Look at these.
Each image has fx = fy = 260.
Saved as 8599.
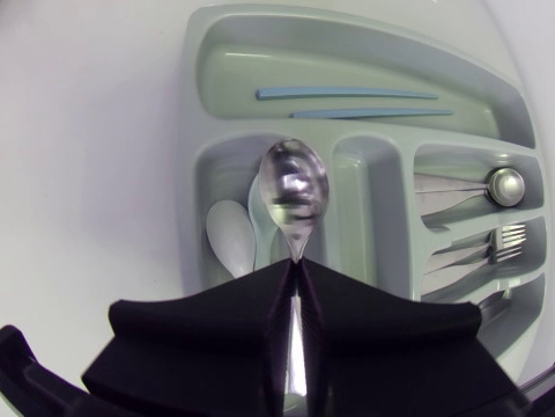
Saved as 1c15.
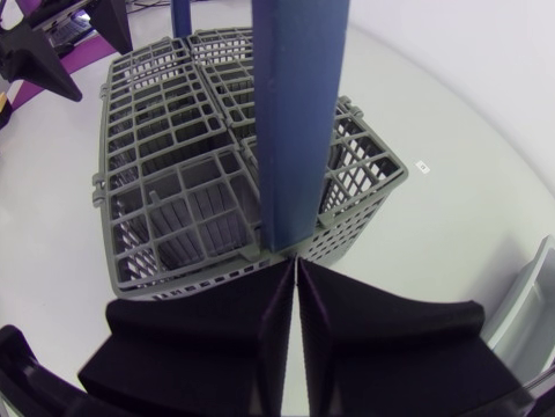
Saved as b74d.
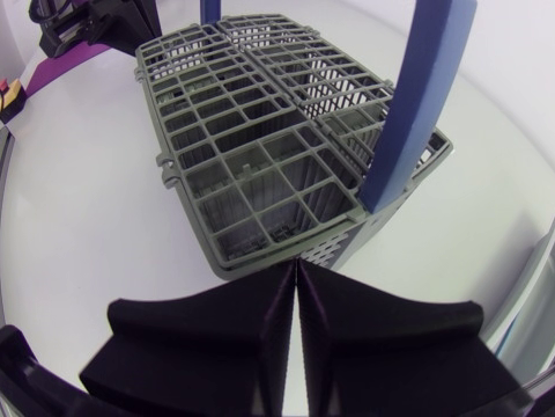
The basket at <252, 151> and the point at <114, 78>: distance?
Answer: 422 mm
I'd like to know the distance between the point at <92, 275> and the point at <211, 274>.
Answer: 122 mm
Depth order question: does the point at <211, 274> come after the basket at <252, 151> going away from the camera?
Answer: yes
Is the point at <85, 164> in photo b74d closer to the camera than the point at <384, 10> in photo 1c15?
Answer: yes
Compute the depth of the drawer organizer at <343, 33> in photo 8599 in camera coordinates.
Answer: 144 mm
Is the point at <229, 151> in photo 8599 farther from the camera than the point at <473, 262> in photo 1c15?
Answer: no
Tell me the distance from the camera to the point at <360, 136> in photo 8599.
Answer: 128 mm
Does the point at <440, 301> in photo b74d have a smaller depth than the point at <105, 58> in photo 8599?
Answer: no
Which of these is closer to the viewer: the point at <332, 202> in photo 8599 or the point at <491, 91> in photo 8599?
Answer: the point at <332, 202> in photo 8599
